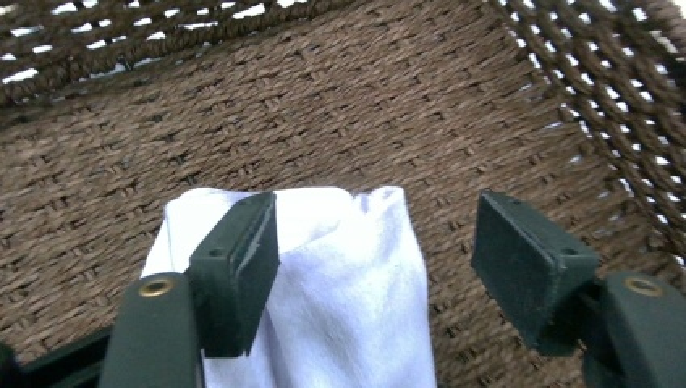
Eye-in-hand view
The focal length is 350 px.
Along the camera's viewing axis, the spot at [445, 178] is 6.8 inches out.
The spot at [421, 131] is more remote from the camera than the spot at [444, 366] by 1.0 inches.
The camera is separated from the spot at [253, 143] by 6.5 inches.
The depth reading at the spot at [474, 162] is 6.9 inches.
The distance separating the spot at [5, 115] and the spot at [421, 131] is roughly 7.4 inches.
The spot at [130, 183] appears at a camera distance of 6.0 inches.
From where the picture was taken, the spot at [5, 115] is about 6.0 inches away.
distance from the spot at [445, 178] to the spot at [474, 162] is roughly 0.7 inches
